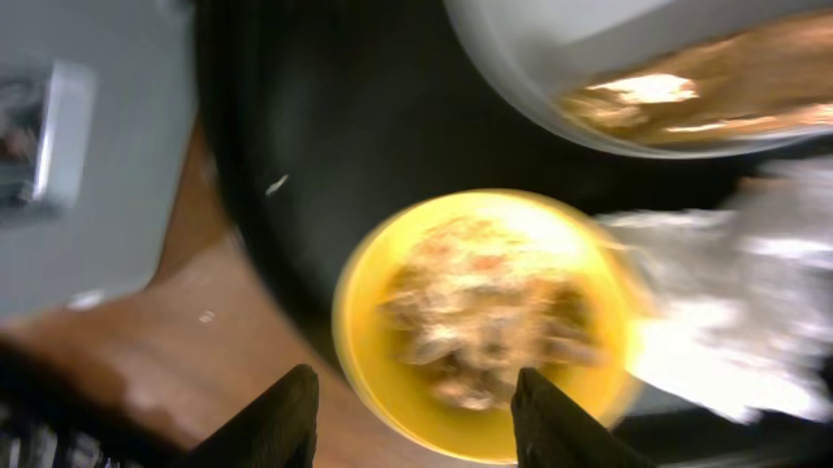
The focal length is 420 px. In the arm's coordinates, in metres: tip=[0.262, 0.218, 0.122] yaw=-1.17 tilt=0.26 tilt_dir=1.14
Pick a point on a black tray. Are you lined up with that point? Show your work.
Black tray: at (354, 108)
Spot straight below the gripper: (454, 254)
Gap right in the image ≈ -0.051 m
Gap up in the image ≈ 0.066 m
Image right, in the arm's axes = (cos(yaw), sin(yaw)) = (cos(-1.17), sin(-1.17)) = (0.390, -0.921)
Image up, in the arm's axes = (-sin(yaw), cos(yaw)) = (0.921, 0.390)
Move = gap right × image right + gap up × image up = -0.051 × (0.390, -0.921) + 0.066 × (0.921, 0.390) = (0.041, 0.073) m
Target = tip + move = (0.262, 0.218) + (0.041, 0.073) = (0.303, 0.291) m
Distance to move = √(0.041² + 0.073²) = 0.084 m
Lined up (within 0.02 m)? 0.084 ≥ 0.02, so no
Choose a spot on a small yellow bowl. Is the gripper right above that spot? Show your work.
Small yellow bowl: at (466, 434)
Spot straight below the gripper: (454, 254)
Gap right in the image ≈ 0.010 m
Gap up in the image ≈ -0.076 m
Image right, in the arm's axes = (cos(yaw), sin(yaw)) = (cos(-1.17), sin(-1.17)) = (0.390, -0.921)
Image up, in the arm's axes = (-sin(yaw), cos(yaw)) = (0.921, 0.390)
Move = gap right × image right + gap up × image up = 0.010 × (0.390, -0.921) + (-0.076) × (0.921, 0.390) = (-0.066, -0.039) m
Target = tip + move = (0.262, 0.218) + (-0.066, -0.039) = (0.196, 0.179) m
Distance to move = √((-0.066)² + (-0.039)²) = 0.077 m
Lined up (within 0.02 m)? 0.077 ≥ 0.02, so no
